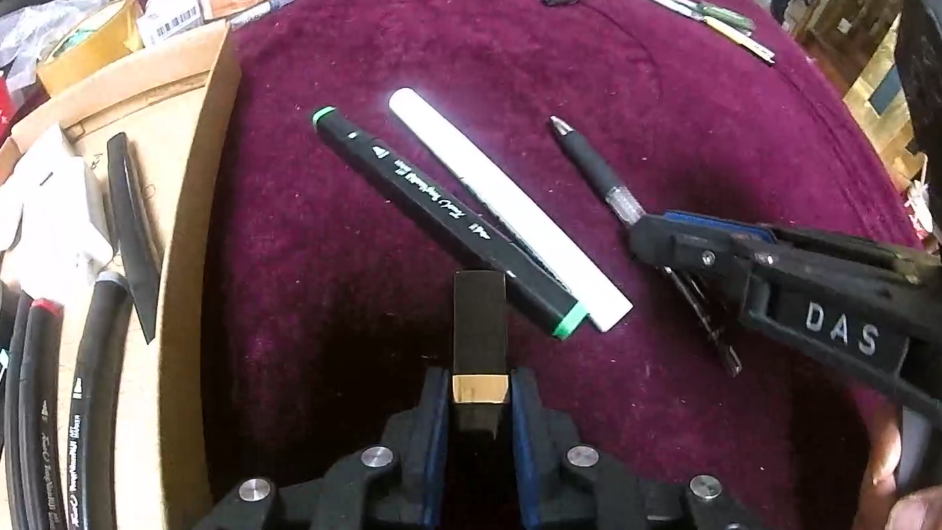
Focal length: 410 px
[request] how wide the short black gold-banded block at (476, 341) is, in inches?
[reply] 0.6 in
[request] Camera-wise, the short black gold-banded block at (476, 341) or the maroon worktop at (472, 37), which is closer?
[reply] the short black gold-banded block
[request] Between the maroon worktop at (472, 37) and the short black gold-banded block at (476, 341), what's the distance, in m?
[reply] 0.206 m
